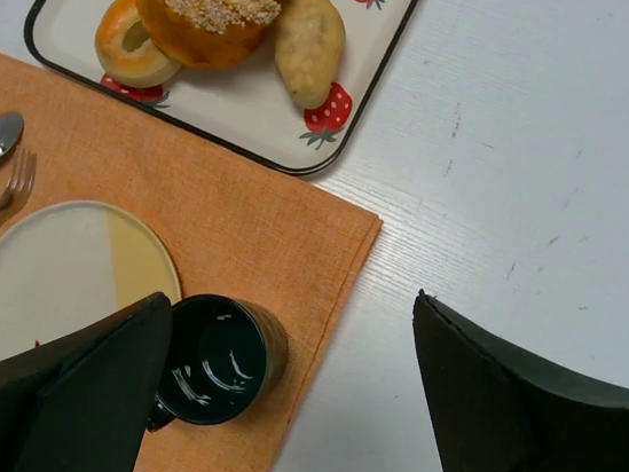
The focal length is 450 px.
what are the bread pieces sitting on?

a white tray with strawberry pictures

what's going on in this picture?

a gripper with two dark fingers is over a white table with an orange cloth, a dark green mug, a plate, a fork and spoon, and a strawberry-patterned tray of bread-like items.

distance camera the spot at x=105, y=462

approx. 9.9cm

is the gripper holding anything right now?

no, the gripper's fingers are open with nothing held between them.

